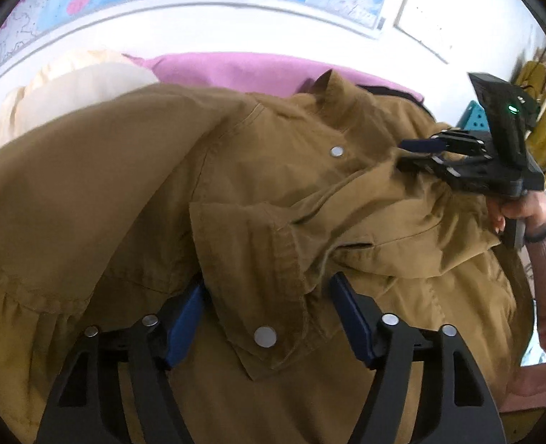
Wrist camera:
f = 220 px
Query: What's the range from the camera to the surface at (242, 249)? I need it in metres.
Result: 0.101 m
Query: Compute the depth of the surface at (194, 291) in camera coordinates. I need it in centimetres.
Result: 8.8 cm
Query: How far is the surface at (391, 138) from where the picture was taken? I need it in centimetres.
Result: 23.4 cm
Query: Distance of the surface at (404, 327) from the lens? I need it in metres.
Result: 0.062 m
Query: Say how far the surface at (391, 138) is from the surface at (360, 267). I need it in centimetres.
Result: 20.0 cm
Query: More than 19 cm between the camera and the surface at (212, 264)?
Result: no
